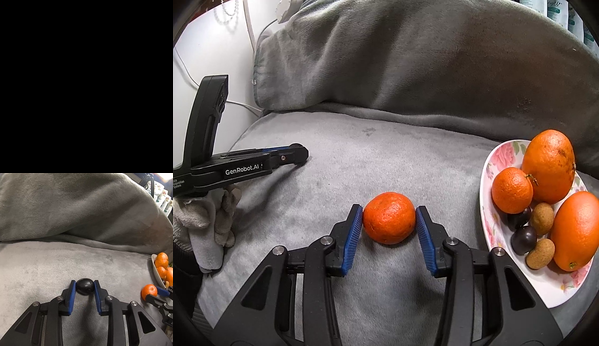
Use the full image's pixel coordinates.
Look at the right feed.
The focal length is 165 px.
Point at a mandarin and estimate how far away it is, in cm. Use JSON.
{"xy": [389, 217], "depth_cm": 10.5}
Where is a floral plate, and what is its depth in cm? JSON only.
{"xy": [489, 169], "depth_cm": 12.2}
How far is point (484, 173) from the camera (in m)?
0.12
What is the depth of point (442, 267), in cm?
6.2
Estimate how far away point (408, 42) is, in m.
0.15
